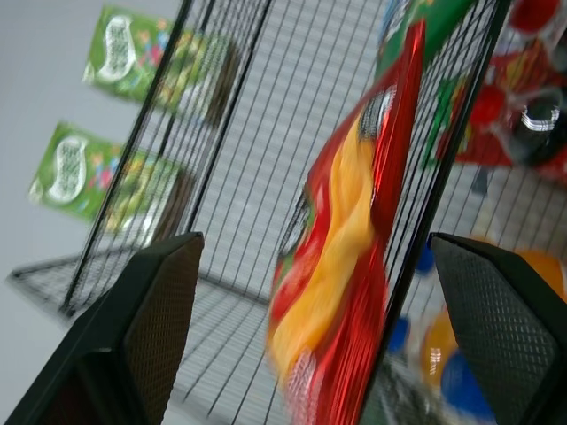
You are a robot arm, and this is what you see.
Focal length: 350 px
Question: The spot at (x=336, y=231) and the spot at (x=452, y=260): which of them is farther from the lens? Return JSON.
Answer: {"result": "spot at (x=336, y=231)"}

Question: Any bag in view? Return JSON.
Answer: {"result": true}

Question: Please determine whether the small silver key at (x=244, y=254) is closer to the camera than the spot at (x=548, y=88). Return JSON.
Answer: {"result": null}

